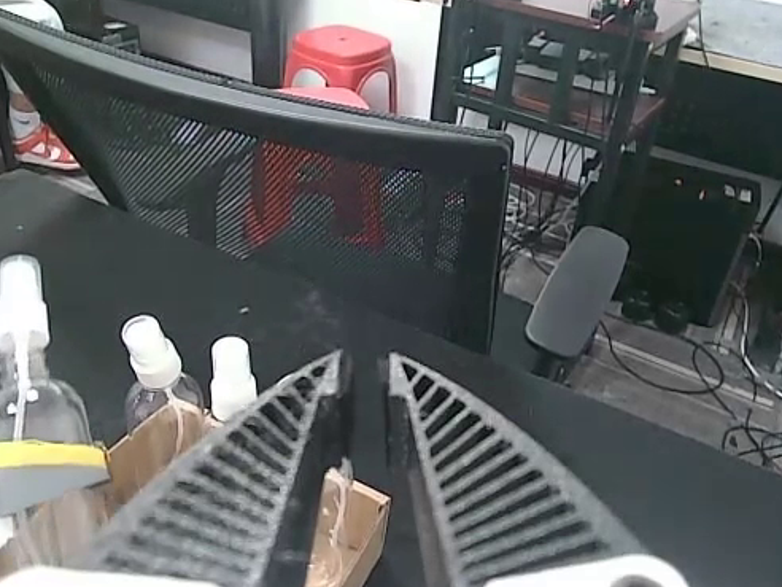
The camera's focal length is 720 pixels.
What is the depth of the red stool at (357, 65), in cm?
191.8
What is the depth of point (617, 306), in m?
1.580
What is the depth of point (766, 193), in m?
1.547
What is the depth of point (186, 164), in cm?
54.3
